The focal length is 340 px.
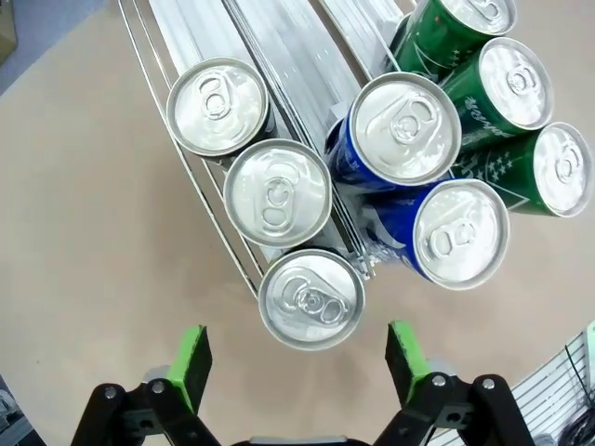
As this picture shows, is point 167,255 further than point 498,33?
Yes

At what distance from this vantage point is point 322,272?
15.8cm

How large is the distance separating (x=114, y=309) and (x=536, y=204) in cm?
35.5

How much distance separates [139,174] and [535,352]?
0.457 m

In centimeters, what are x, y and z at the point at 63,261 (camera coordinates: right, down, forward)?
(-24.7, 3.8, 28.8)

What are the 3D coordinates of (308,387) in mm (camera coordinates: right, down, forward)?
(8, 156, 295)

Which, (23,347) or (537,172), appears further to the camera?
(23,347)

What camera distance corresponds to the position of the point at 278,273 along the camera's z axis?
0.159 meters

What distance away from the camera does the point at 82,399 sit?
299mm

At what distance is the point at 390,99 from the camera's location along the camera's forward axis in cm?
13.8

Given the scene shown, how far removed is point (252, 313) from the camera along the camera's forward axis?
0.951 ft

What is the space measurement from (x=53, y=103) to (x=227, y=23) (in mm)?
210

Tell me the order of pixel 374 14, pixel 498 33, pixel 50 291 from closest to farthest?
pixel 498 33, pixel 374 14, pixel 50 291

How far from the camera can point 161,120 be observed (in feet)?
0.915

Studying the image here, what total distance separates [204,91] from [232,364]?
0.243m

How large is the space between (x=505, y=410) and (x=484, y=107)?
0.135m

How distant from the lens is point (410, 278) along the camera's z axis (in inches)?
11.30

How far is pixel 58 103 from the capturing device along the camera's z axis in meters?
0.278

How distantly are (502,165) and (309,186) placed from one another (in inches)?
4.52

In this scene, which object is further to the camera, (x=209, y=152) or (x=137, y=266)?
(x=137, y=266)

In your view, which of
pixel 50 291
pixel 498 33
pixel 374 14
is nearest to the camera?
pixel 498 33

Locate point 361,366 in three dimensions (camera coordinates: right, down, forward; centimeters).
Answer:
(5.8, 13.3, 29.3)

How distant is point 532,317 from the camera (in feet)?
0.951
